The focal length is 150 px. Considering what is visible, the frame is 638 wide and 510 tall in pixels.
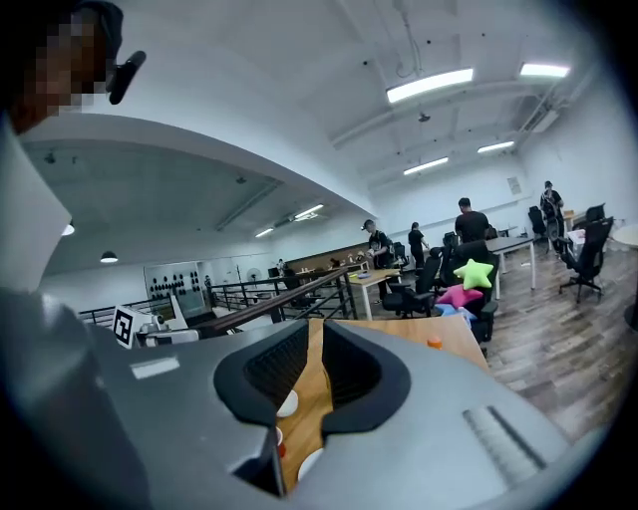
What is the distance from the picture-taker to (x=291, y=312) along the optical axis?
3.492m

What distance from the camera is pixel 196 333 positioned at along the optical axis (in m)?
0.237

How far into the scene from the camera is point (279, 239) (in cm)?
647.4

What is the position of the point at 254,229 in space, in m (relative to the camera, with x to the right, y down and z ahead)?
(-2.829, -0.904, 6.399)

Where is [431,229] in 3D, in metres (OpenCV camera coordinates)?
(3.905, -0.702, 4.489)

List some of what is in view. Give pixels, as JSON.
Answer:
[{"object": "pink cup", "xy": [279, 436]}, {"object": "plate", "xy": [310, 464]}]

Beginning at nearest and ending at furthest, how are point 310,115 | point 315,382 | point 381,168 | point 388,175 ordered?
point 315,382 → point 310,115 → point 381,168 → point 388,175

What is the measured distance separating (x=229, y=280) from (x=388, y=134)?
7.254m

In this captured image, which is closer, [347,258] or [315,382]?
[315,382]

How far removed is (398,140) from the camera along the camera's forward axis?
3053 mm

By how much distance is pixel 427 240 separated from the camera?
4605 millimetres

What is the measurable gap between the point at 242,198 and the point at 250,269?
118.80 inches

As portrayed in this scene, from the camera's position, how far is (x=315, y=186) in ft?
6.487

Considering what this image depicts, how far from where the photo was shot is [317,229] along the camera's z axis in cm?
657.8

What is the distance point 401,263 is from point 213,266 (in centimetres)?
726.7

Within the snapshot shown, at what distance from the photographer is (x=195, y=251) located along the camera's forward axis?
5.244 metres

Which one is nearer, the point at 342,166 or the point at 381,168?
the point at 342,166

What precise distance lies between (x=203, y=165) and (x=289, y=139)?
7.465ft
